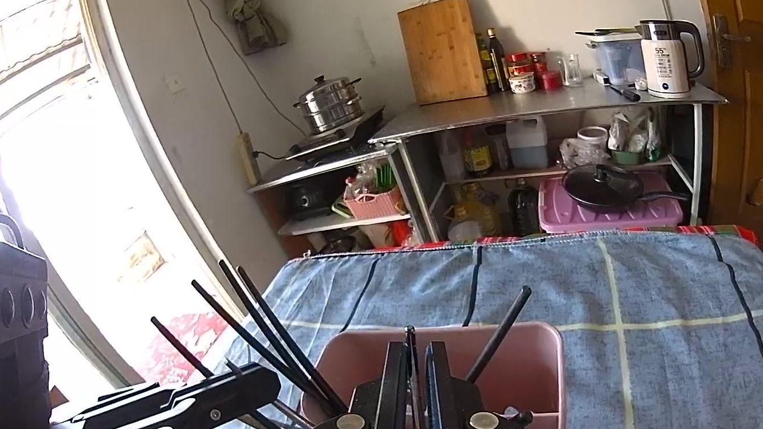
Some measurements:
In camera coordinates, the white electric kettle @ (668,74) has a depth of 70.3 cm.
